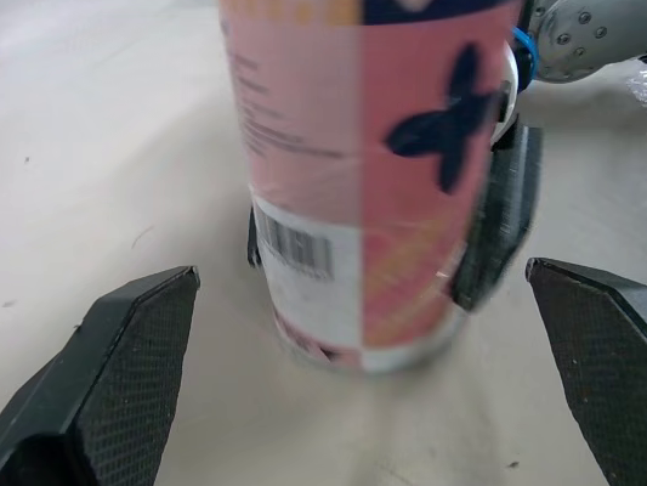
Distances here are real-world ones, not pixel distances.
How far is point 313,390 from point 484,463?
0.048m

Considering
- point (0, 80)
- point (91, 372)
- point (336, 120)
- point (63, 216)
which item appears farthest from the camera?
point (0, 80)

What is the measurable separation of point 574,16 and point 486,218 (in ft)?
0.513

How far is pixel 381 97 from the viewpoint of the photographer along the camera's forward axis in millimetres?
80

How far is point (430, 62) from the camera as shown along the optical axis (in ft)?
0.256

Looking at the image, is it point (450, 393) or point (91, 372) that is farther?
point (450, 393)

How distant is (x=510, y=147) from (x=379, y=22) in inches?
2.79

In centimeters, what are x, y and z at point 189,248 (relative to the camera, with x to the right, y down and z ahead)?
(-5.1, 0.2, 18.4)

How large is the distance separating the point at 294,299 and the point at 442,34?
0.240 feet

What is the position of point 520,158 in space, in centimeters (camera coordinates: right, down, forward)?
(5.3, -2.3, 12.7)

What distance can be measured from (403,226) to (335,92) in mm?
35

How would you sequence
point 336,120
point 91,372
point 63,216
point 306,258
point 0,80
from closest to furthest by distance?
point 91,372, point 336,120, point 306,258, point 63,216, point 0,80

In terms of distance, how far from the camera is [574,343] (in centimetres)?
8.2

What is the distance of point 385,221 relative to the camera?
101mm

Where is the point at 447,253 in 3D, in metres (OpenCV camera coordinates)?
(0.030, 0.002, 0.114)

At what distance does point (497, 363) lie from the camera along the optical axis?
5.38 inches

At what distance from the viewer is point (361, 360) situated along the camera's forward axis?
132 mm

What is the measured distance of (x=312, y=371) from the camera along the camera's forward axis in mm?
139

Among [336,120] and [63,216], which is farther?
[63,216]

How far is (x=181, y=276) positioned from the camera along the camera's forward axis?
9.5 cm

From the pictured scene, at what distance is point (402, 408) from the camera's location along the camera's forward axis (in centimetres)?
12.8

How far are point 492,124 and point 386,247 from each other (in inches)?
1.36

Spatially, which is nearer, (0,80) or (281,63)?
(281,63)
